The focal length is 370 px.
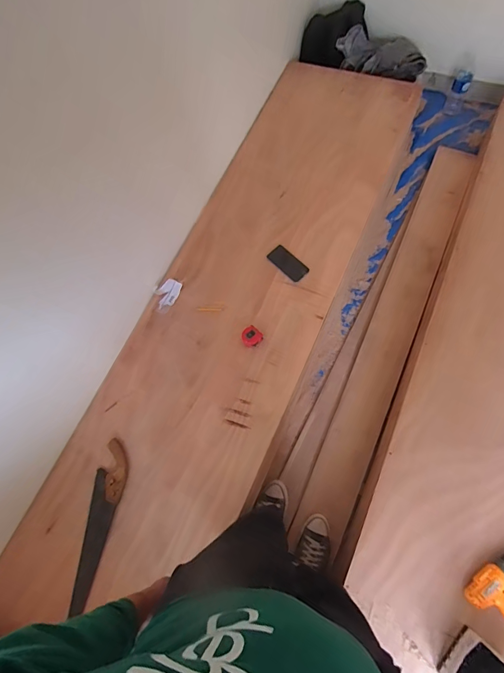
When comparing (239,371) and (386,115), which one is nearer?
(239,371)

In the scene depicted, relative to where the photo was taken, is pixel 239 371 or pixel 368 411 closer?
pixel 239 371

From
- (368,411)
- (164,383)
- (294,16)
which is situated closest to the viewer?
(164,383)

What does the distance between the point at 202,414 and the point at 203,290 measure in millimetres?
426

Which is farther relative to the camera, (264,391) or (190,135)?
(190,135)

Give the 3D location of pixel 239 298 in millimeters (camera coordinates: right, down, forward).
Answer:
(-42, -132, 1278)

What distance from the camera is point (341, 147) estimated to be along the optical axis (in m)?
1.403

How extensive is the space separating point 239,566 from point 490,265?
1.211 m

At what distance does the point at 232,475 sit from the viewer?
1104 millimetres

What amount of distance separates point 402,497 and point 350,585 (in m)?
0.281

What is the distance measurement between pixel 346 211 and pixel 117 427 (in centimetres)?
107.7

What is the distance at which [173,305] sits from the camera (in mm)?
1290

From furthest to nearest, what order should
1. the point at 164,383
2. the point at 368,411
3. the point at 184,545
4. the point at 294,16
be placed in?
the point at 294,16 > the point at 368,411 > the point at 164,383 > the point at 184,545

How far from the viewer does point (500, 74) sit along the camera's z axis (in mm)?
1625

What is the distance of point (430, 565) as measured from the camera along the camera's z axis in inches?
40.14

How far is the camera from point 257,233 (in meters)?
1.342

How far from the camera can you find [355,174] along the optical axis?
1364 millimetres

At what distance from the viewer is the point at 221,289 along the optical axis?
1.292 m

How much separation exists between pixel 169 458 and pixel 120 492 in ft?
0.552

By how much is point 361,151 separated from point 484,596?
1434mm

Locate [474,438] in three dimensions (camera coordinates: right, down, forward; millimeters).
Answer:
(678, 311, 1127)

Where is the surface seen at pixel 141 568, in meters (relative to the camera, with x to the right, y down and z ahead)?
(-0.308, 0.644, 1.028)

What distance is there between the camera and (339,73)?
1.513 metres
